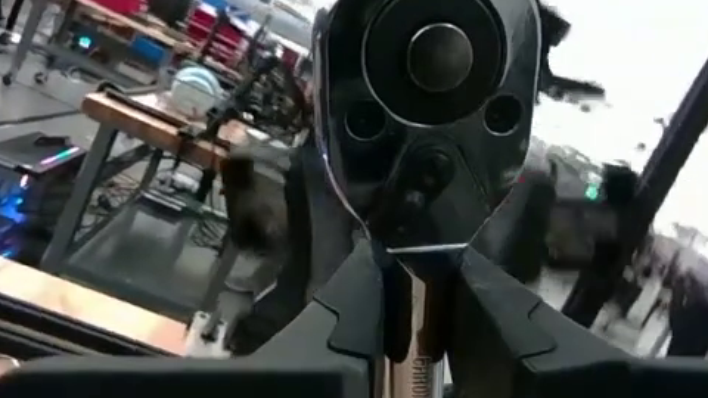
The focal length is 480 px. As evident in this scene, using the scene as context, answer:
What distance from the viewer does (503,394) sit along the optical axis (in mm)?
66

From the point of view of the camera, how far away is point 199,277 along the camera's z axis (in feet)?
8.499

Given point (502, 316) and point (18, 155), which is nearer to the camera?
point (502, 316)

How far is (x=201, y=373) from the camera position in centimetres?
3.6

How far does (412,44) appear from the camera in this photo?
7.7 centimetres

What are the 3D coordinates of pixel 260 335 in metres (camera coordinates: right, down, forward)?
(-0.109, 0.160, 0.574)

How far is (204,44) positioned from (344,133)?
4714mm

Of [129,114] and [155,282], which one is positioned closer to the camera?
[129,114]

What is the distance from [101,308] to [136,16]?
4.571 meters

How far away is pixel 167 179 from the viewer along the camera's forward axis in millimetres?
3340

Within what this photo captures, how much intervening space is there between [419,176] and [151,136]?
188.4 centimetres

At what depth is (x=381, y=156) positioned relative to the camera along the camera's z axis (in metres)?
0.082

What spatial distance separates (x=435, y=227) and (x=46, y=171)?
2.119 metres

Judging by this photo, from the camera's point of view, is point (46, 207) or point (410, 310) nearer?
point (410, 310)

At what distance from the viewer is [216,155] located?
1848mm

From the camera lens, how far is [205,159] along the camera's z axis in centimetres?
183.5

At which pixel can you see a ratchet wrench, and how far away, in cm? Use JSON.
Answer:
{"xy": [419, 87], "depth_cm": 7.9}

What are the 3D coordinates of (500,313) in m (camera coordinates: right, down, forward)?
(0.022, 0.017, 0.070)
